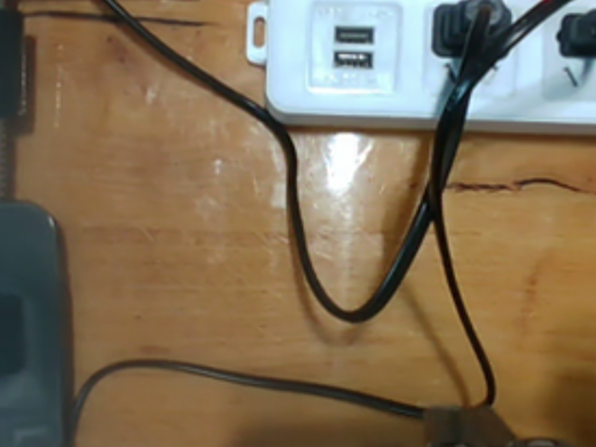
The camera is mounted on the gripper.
[request] Tell me how far into the scene pixel (434, 35) sits, measured from the camera. Report lengths in mm. Roughly is fine.
[reply] About 345 mm.
[request] Find an orange wooden table. Give the pixel, then the depth in mm.
[reply] (499, 309), 374 mm
[request] Please estimate how far pixel (365, 411) lies from pixel (33, 257). Report lengths in mm. Roughly is fine.
[reply] Somewhere around 136 mm.
[request] Locate the strip and estimate the distance from the camera (mm).
[reply] (525, 87), 348 mm
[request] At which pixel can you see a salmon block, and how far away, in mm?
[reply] This image doesn't seem to have a salmon block in it.
